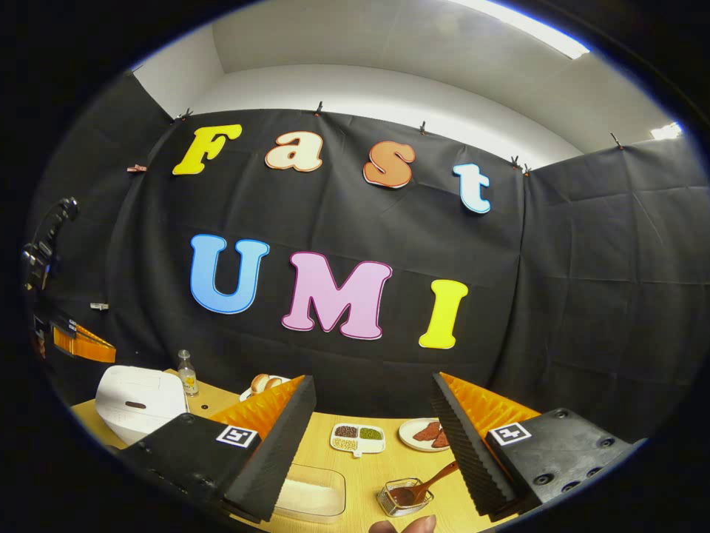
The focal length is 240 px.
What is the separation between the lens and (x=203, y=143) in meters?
0.753

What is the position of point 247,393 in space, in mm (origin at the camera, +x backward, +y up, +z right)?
(-479, -363, -284)

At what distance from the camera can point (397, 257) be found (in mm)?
850

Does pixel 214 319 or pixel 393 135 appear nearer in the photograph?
pixel 214 319

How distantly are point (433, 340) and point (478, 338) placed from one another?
21.6 centimetres

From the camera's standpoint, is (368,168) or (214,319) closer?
(214,319)

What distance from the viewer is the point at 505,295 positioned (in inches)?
34.73

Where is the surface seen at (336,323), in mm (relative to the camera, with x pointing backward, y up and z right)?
(-814, -230, -66)

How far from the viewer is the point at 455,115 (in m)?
1.057

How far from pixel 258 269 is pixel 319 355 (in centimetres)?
41.6

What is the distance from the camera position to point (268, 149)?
843 mm

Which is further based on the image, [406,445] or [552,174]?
[552,174]

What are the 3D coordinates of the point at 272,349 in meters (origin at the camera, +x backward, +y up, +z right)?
(-0.783, -0.339, -0.307)

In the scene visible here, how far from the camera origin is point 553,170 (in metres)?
0.774

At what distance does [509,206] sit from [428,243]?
520 mm

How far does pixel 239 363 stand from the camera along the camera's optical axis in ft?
2.504

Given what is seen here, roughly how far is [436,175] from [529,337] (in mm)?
886

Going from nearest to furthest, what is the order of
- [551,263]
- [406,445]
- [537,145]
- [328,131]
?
[406,445] < [551,263] < [328,131] < [537,145]

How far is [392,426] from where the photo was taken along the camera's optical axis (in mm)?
591

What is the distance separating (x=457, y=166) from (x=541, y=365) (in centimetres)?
104.3

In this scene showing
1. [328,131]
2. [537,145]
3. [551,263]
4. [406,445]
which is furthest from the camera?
[537,145]

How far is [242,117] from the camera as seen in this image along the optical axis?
0.804 metres

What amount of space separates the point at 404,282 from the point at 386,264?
10.0 centimetres
